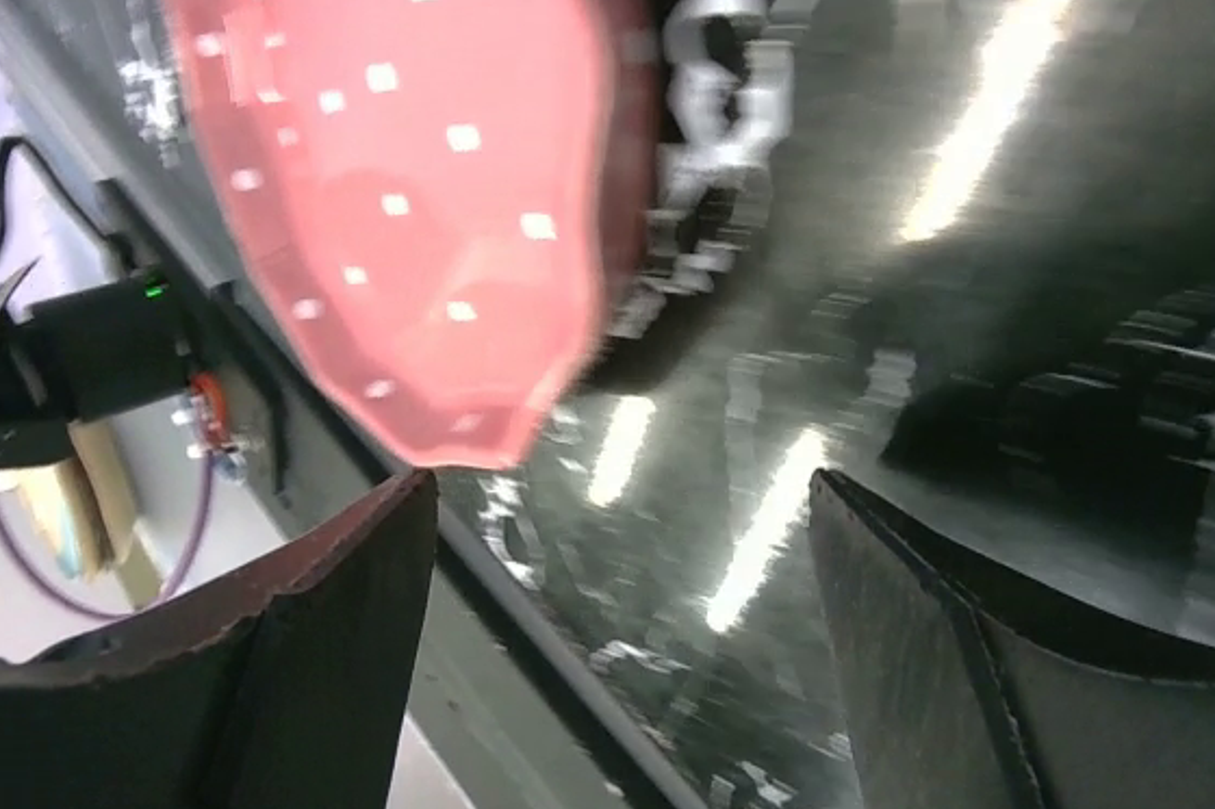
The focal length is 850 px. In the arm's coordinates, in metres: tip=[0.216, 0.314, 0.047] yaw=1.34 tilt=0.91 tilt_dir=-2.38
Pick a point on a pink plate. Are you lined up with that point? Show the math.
Pink plate: at (411, 33)
Where the gripper would land if lowered vertically: (754, 423)
Gap right in the picture: about -0.092 m
Gap up in the picture: about 0.072 m
Picture right, in the arm's axes = (cos(yaw), sin(yaw)) = (cos(1.34), sin(1.34)) = (0.229, 0.973)
Picture up, in the arm's axes = (-sin(yaw), cos(yaw)) = (-0.973, 0.229)
Move = gap right * picture right + gap up * picture up = -0.092 * (0.229, 0.973) + 0.072 * (-0.973, 0.229) = (-0.091, -0.073) m
Goal = tip + move = (0.216, 0.314) + (-0.091, -0.073) = (0.125, 0.241) m
Length of the move = sqrt((-0.091)^2 + (-0.073)^2) = 0.117 m
Lined up (within 0.02 m)? 0.117 >= 0.02, so no
